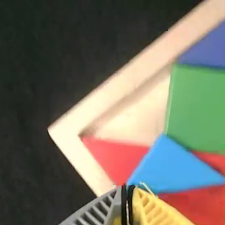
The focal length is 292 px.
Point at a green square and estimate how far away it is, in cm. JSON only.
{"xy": [208, 110], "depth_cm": 13.1}
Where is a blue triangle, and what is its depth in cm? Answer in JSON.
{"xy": [174, 168], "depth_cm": 12.8}
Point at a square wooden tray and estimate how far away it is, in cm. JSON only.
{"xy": [65, 136], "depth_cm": 13.5}
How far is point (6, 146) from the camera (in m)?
0.142
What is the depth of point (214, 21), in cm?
12.9
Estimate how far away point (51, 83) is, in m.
0.139
